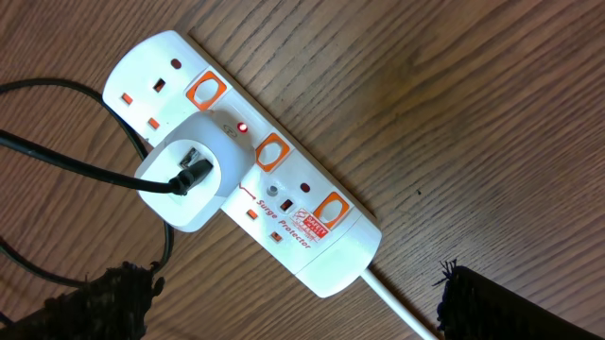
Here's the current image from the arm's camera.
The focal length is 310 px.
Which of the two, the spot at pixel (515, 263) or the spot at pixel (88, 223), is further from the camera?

the spot at pixel (88, 223)

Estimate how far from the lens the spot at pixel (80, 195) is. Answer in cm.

24.4 cm

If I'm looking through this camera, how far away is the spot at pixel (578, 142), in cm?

19.0 cm

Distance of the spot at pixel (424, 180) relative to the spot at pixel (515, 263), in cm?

9.3 cm

